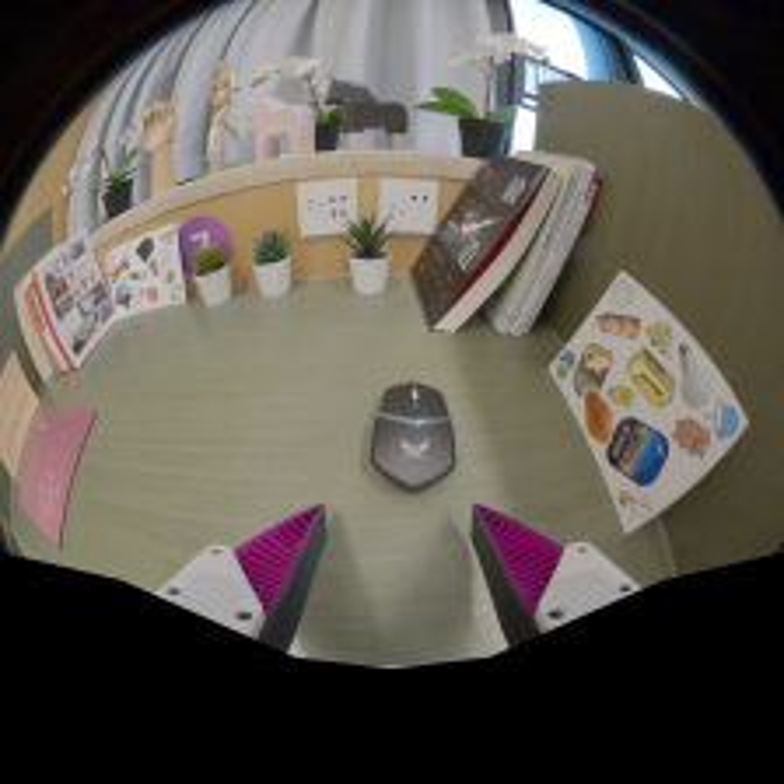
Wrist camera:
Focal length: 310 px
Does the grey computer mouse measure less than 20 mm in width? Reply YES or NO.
NO
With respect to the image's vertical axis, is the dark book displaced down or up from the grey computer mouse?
up
